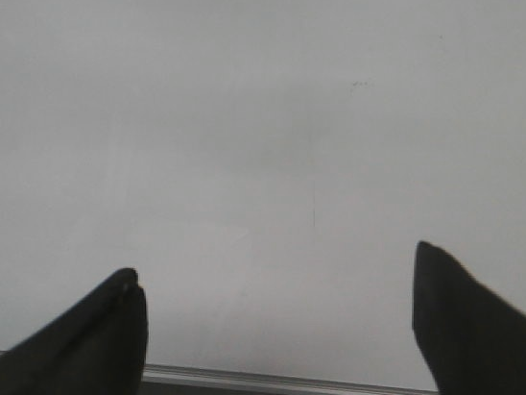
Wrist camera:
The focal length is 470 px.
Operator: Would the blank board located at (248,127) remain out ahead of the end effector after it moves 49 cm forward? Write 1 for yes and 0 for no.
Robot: 0
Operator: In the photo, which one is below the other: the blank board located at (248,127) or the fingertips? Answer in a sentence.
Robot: The fingertips appear below the blank board located at (248,127) in the photo.
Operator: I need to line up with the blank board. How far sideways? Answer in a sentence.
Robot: It's 2.1 cm to the left.
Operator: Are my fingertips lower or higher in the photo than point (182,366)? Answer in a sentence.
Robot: The fingertips are higher in the photo.
